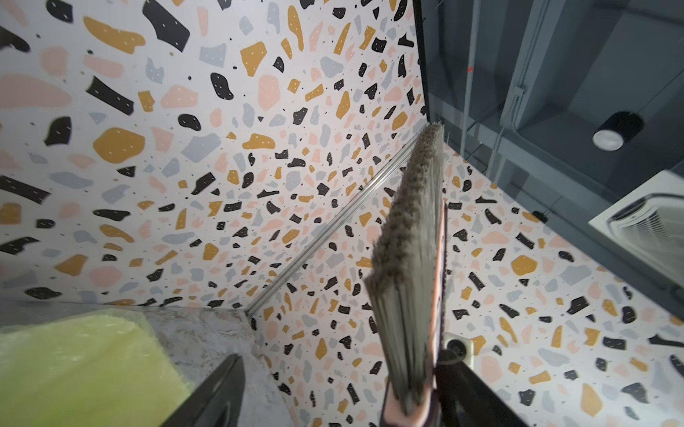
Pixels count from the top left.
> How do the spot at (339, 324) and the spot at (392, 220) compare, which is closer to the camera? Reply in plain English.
Comparing how far the spot at (339, 324) and the spot at (392, 220) are from the camera, the nearer is the spot at (392, 220).
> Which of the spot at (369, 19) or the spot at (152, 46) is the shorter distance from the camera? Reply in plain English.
In the comparison between the spot at (369, 19) and the spot at (152, 46), the closer to the camera is the spot at (152, 46).
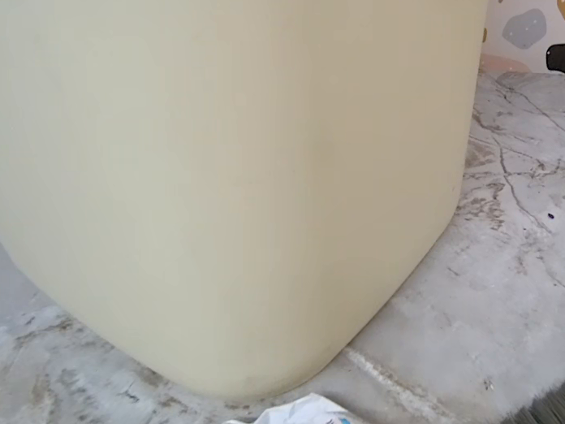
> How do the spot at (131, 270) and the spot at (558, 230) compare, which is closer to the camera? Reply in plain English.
Comparing how far the spot at (131, 270) and the spot at (558, 230) are from the camera, the nearer is the spot at (131, 270).
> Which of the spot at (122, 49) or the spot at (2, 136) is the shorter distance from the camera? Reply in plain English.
In the comparison between the spot at (122, 49) and the spot at (2, 136), the closer to the camera is the spot at (122, 49).
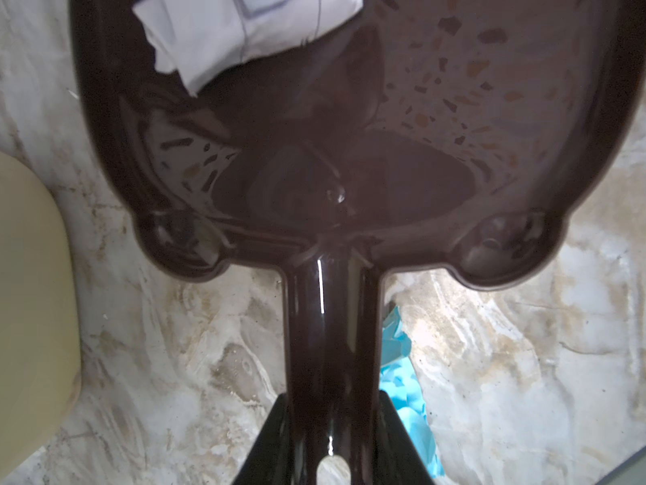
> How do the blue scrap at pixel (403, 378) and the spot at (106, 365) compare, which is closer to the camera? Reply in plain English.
Comparing how far the blue scrap at pixel (403, 378) and the spot at (106, 365) are from the camera, the nearer is the blue scrap at pixel (403, 378).
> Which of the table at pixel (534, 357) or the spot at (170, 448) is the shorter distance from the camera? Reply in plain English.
In the comparison between the table at pixel (534, 357) and the spot at (170, 448), the closer to the camera is the table at pixel (534, 357).
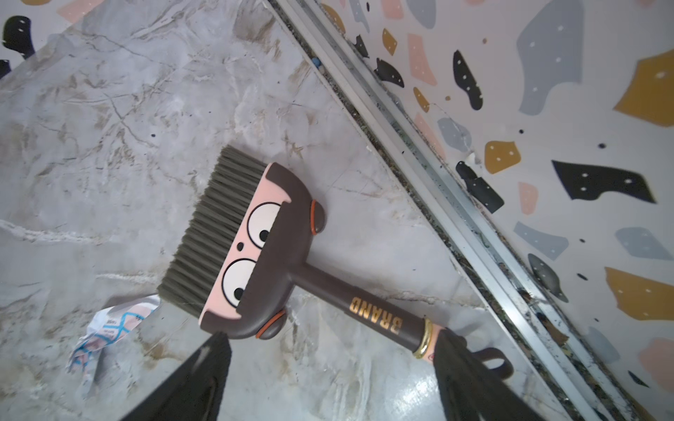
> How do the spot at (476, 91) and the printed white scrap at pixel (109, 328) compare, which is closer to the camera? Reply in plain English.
Comparing how far the spot at (476, 91) and the printed white scrap at pixel (109, 328) are from the camera, the nearer is the spot at (476, 91).
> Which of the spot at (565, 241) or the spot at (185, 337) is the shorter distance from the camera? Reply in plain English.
In the comparison between the spot at (565, 241) and the spot at (185, 337), the closer to the camera is the spot at (565, 241).
